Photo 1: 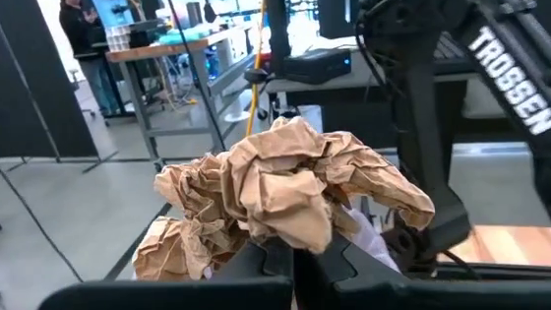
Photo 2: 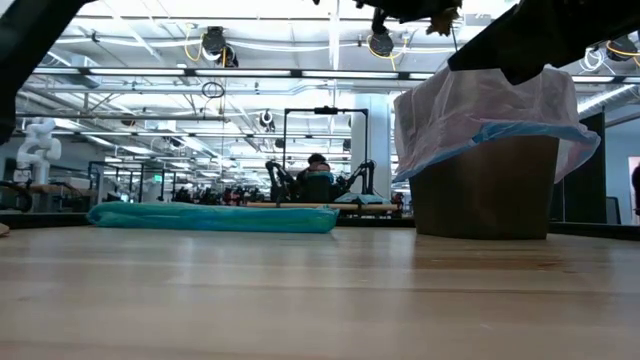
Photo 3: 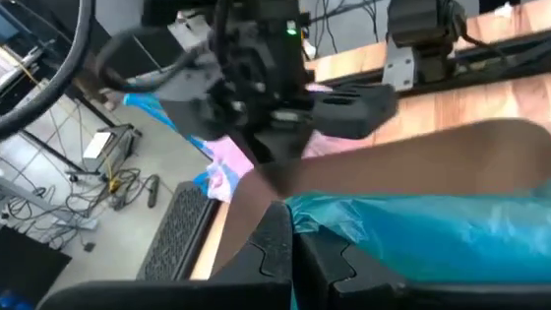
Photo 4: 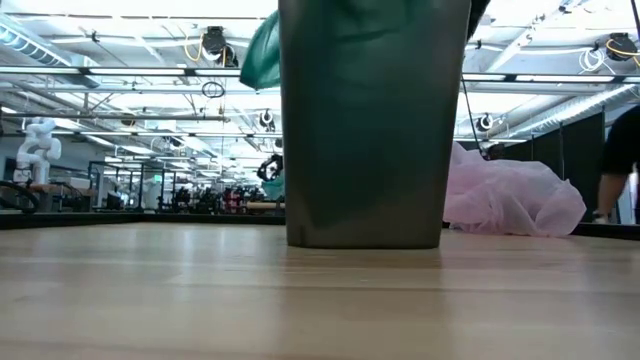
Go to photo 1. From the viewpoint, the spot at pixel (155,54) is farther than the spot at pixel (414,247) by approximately 168.7 centimeters.
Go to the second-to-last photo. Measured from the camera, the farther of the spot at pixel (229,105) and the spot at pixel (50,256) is the spot at pixel (50,256).
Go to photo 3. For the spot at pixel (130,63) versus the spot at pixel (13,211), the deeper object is the spot at pixel (130,63).
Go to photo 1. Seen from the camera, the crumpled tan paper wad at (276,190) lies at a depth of 8.2 centimeters.
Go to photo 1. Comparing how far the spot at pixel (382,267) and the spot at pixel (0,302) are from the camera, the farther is the spot at pixel (0,302).
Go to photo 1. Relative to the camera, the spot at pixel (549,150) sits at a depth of 24.3 centimeters.
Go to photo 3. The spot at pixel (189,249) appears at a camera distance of 54.6 centimeters.
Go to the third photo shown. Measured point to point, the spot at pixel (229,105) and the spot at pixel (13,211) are 278.4 centimeters apart.
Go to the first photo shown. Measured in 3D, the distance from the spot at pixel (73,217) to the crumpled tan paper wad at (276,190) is 268.2 centimeters.
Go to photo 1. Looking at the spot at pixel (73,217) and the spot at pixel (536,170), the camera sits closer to the spot at pixel (536,170).
